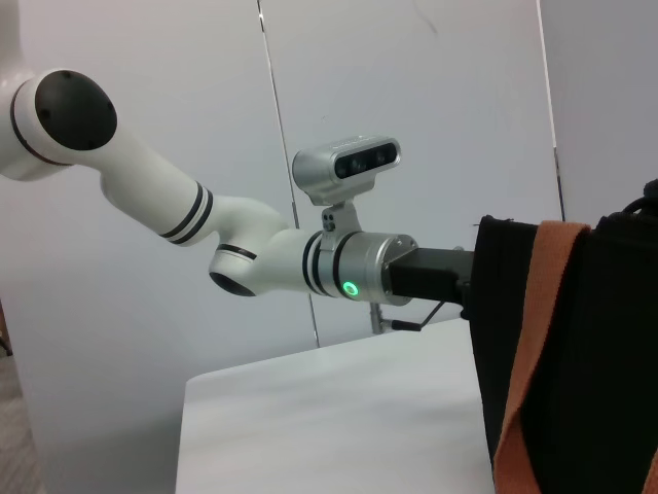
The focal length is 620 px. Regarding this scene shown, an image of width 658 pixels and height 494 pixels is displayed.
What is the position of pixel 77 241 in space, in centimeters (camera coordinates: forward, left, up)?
(83.2, 34.3, 1.0)

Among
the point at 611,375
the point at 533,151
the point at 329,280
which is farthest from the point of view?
the point at 533,151

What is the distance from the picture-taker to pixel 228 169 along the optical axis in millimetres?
857

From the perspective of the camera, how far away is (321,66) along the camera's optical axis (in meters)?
0.869

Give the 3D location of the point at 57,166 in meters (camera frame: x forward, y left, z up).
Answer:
(0.525, 0.233, 0.069)

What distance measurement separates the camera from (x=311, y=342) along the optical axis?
906mm

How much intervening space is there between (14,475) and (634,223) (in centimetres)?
228.5

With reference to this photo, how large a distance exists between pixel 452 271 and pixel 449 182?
1.496ft

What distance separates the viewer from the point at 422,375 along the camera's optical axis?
0.742 m

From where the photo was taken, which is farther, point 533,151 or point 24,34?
point 533,151

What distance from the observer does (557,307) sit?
0.328 meters

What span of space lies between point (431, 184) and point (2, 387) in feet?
9.562

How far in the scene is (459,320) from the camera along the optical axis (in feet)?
3.040

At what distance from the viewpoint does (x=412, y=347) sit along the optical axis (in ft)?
2.762

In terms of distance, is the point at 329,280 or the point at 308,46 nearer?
the point at 329,280

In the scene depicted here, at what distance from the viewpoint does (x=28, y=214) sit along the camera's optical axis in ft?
2.683

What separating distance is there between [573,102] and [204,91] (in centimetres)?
52.1

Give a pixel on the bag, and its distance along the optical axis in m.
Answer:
(596, 360), 0.315 m
